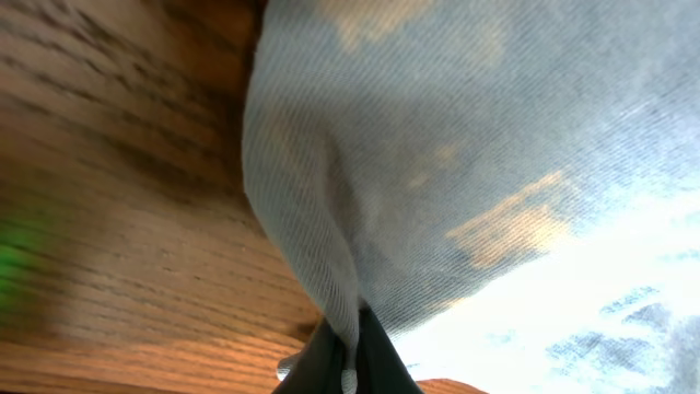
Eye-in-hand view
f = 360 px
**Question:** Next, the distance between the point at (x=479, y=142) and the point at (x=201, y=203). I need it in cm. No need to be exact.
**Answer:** 5 centimeters

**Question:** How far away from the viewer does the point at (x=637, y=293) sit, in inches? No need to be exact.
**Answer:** 4 inches

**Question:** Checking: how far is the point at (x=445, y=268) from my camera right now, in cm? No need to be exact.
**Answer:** 8 centimeters

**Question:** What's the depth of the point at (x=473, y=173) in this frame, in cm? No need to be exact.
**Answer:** 6 centimeters

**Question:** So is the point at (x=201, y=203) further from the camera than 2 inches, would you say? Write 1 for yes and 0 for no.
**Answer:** 1

